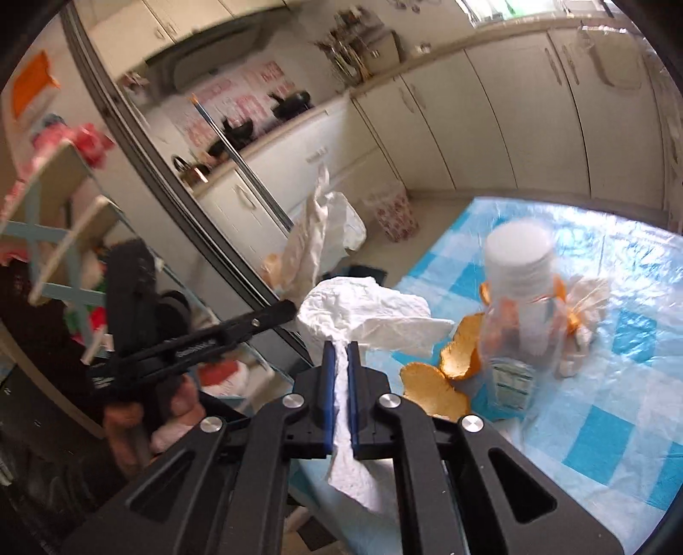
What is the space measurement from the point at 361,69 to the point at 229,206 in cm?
129.2

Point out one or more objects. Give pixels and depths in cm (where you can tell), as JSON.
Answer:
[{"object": "crumpled wrapper", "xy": [585, 316]}, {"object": "clear bottle", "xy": [516, 316]}, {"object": "white paper tissue", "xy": [363, 316], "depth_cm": 14.8}]

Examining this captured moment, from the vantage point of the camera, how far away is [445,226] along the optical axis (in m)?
1.179

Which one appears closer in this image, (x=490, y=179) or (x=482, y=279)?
(x=482, y=279)

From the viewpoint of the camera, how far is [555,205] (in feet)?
0.962

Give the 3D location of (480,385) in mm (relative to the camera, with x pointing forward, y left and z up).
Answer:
(207, -128, -92)

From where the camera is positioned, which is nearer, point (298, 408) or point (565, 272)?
point (298, 408)

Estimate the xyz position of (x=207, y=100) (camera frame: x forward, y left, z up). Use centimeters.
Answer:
(123.7, 88.7, 122.4)

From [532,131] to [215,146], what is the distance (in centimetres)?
146.0

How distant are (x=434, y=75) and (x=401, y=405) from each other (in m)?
1.225

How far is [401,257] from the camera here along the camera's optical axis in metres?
1.201

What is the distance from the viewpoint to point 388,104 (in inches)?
42.83

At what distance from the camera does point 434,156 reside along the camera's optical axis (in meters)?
1.165

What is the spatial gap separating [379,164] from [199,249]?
1.216 metres

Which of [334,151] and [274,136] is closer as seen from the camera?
[274,136]

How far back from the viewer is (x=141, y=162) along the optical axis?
38.2 cm

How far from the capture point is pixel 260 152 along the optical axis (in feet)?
3.502

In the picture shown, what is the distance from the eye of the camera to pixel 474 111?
0.809 m
